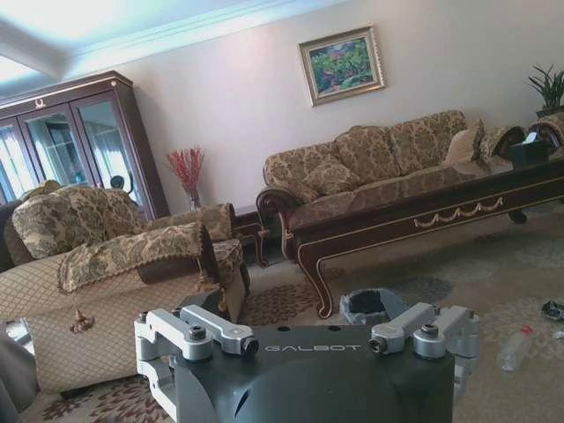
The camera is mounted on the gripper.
the patterned armchair near (106, 273) observed depth ... 1.36 meters
camera-to-bottle near (515, 346) distance ... 1.10 meters
distance from camera to the surface at (160, 117) ... 3.60 meters
depth of the surface at (282, 206) ... 2.84 meters
estimated 3D distance, the patterned armchair near (106, 273) to the surface at (43, 344) ... 0.53 meters
distant one of the surface at (345, 250), the surface at (459, 62) ... the surface at (459, 62)
